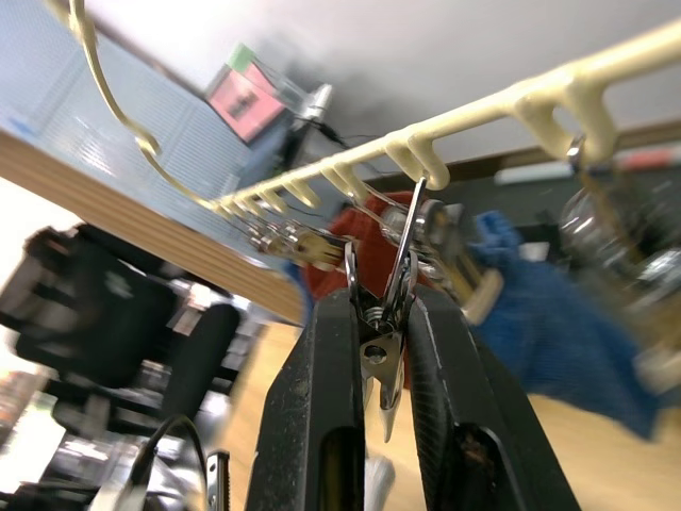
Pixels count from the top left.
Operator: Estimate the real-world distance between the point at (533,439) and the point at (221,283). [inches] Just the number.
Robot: 19.2
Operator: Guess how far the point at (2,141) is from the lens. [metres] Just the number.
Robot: 0.406
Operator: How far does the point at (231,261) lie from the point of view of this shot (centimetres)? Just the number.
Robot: 52.2
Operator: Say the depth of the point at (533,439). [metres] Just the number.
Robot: 0.061
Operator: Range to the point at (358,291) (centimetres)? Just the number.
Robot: 9.7
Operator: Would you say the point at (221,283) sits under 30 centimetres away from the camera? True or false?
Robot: false
